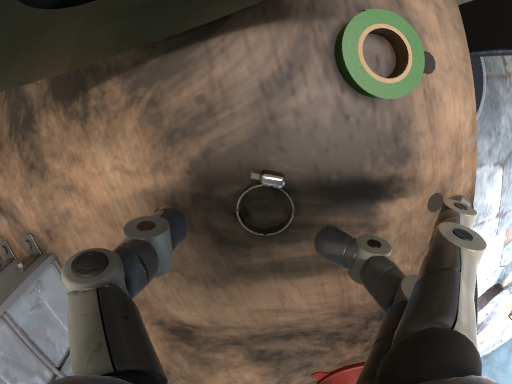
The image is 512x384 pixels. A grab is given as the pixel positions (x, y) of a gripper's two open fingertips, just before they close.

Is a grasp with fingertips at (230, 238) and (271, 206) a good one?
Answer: Yes

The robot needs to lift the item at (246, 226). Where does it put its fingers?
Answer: [[232, 222], [301, 212]]

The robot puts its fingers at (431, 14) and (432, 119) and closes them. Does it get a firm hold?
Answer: No

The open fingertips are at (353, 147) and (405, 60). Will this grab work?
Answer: No

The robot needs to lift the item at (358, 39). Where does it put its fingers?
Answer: [[352, 0], [395, 111]]

